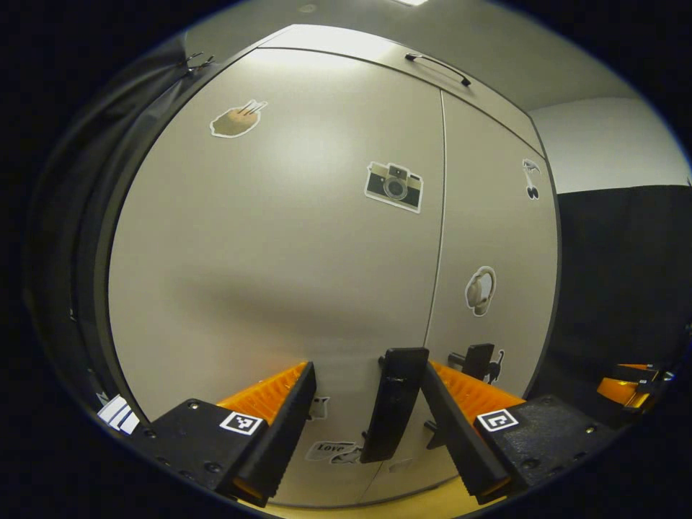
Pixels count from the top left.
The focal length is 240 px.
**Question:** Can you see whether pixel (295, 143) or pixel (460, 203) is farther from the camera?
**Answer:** pixel (460, 203)

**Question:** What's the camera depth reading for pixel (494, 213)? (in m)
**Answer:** 0.192 meters

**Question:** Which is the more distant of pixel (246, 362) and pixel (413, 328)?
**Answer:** pixel (413, 328)

